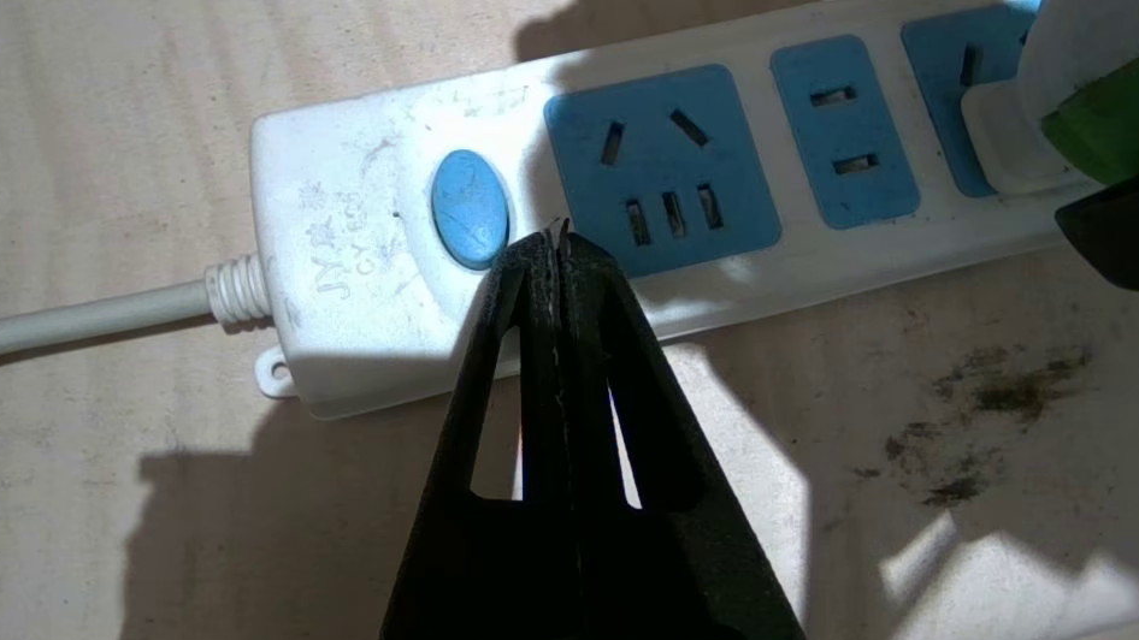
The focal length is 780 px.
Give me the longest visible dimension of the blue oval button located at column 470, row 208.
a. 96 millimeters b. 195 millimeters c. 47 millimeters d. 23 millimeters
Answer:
d. 23 millimeters
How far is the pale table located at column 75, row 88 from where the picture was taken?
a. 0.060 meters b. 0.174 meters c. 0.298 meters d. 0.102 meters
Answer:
b. 0.174 meters
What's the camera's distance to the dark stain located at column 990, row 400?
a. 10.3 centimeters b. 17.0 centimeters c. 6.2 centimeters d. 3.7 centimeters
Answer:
b. 17.0 centimeters
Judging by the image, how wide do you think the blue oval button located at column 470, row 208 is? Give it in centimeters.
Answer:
1.4 centimeters.
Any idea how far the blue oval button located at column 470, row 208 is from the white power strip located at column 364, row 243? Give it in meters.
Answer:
0.020 meters.
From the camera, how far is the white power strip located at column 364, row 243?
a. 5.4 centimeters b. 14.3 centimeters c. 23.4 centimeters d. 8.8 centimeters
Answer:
b. 14.3 centimeters
